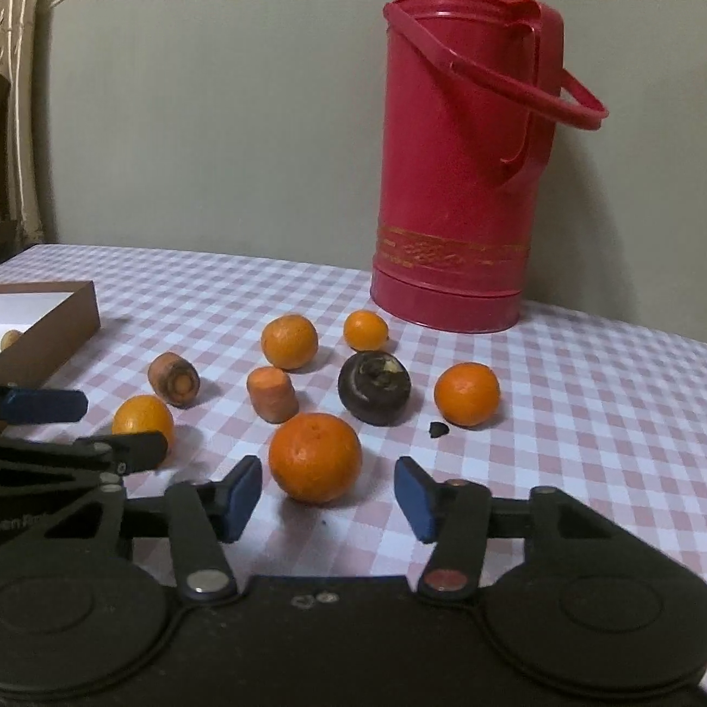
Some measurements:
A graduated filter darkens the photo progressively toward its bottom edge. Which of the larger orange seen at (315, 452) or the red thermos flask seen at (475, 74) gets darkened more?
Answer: the larger orange
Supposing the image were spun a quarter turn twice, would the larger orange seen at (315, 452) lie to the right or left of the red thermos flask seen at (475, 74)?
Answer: right
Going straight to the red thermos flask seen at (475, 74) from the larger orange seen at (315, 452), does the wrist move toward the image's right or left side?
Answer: right
